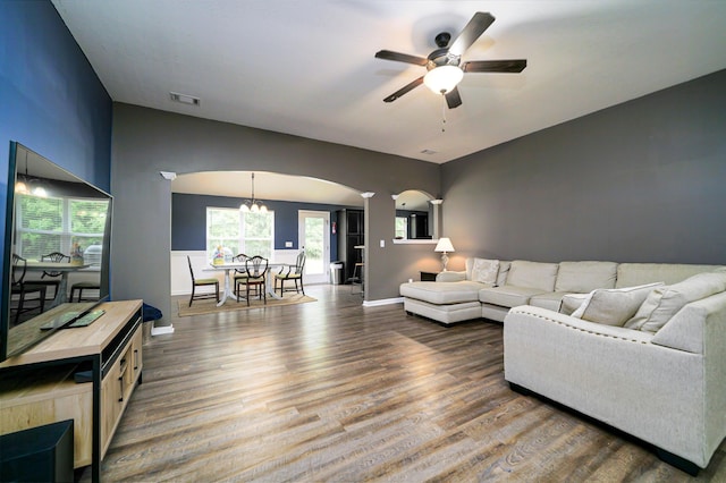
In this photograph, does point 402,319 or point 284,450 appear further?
point 402,319

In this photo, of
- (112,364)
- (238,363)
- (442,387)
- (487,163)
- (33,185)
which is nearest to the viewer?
(33,185)

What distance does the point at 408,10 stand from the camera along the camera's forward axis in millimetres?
2180

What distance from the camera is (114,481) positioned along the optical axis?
1.39 meters

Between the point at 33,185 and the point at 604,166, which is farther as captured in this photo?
the point at 604,166

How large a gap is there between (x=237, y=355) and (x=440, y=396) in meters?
2.04

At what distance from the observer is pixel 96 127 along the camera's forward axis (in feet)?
9.89

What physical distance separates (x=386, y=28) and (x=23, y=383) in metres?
3.16

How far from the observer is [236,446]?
5.41 ft

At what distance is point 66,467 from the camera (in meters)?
1.20

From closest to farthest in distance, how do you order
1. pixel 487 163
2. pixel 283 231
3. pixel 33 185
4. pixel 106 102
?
pixel 33 185 < pixel 106 102 < pixel 487 163 < pixel 283 231

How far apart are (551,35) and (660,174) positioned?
2.30 metres

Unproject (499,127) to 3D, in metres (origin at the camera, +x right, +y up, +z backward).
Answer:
(2.07, 1.73, -4.36)

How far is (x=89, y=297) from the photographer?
1926 mm

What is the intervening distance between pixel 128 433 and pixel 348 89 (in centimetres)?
350

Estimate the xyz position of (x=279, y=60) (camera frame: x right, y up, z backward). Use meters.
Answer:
(-0.80, 1.73, -2.76)

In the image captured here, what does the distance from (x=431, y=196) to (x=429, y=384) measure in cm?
446

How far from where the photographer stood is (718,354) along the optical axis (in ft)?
4.99

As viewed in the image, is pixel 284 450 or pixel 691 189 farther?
pixel 691 189

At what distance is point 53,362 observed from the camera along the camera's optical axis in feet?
4.25

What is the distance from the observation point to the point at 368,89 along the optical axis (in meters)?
3.27

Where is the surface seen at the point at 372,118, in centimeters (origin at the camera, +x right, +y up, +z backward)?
(13, 171, -400)

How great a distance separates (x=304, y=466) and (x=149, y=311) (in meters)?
2.92
